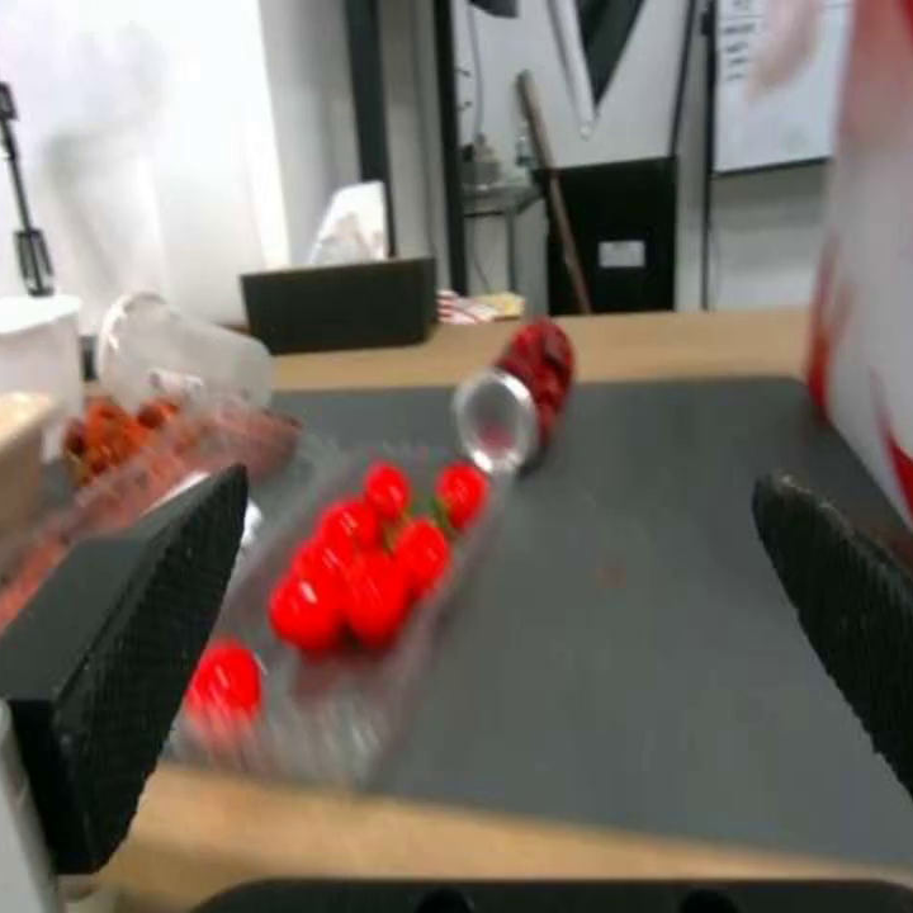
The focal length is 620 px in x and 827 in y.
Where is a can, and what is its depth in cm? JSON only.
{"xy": [509, 407], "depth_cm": 39.3}
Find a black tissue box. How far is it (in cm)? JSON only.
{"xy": [353, 306], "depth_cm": 74.2}
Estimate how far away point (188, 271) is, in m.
0.861
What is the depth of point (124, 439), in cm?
47.2
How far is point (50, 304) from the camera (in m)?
0.603
